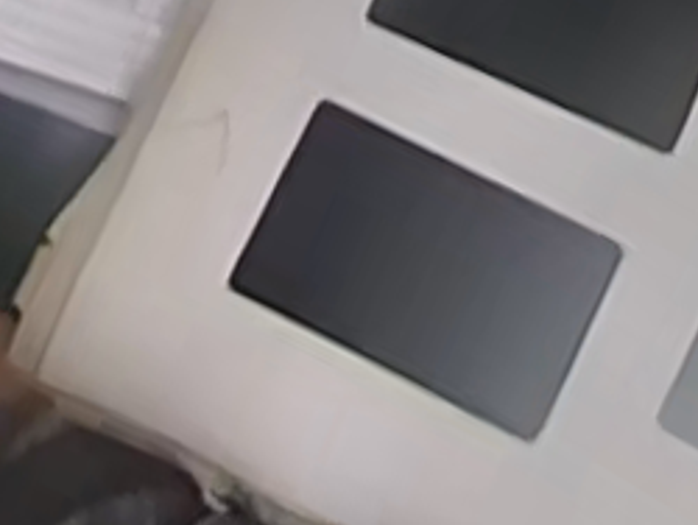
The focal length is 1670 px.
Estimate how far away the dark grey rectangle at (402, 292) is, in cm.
41.5
